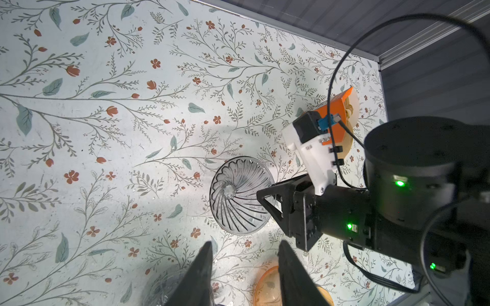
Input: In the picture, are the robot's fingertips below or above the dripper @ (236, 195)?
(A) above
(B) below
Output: B
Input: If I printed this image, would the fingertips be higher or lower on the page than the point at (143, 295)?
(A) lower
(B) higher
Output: B
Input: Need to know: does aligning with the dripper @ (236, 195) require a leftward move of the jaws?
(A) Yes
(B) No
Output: A
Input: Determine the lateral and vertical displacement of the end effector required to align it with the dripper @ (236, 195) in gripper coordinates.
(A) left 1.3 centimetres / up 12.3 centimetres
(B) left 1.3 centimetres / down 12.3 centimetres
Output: B
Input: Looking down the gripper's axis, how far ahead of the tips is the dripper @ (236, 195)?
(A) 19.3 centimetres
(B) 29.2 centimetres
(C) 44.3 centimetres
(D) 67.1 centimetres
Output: A
